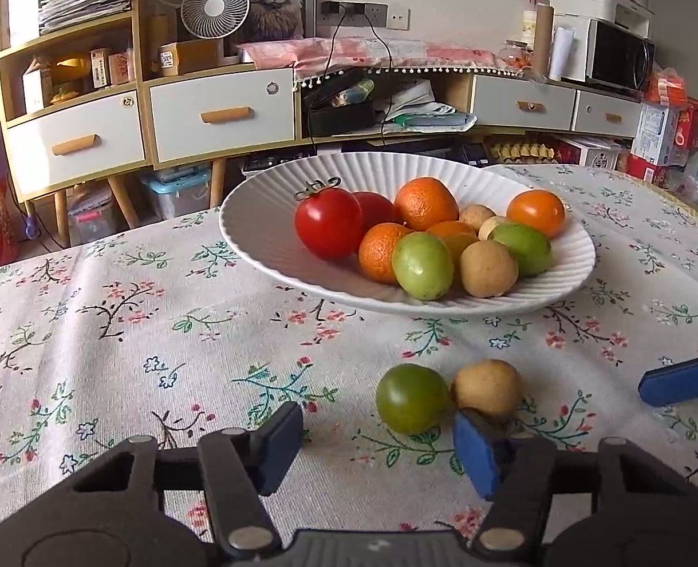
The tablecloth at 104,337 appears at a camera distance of 19.7 cm.
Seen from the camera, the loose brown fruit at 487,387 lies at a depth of 14.1 cm.
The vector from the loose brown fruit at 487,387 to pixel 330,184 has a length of 19.7 cm.
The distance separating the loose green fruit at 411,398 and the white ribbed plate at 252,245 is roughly 10.2 cm.
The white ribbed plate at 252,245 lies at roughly 19.6 cm from the camera.
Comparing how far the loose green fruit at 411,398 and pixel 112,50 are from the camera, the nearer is the loose green fruit at 411,398.
